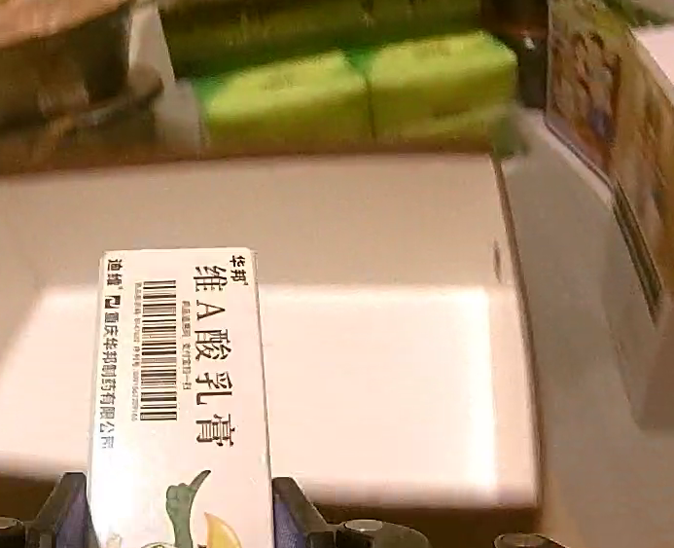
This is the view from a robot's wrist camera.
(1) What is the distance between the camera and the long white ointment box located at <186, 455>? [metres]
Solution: 0.131
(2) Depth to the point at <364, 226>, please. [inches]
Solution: 18.4
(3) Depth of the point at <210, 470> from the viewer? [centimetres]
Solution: 13.0
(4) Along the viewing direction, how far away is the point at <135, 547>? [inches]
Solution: 4.7
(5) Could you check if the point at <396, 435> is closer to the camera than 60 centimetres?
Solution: yes
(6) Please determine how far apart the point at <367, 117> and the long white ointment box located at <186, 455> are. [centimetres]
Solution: 47.4
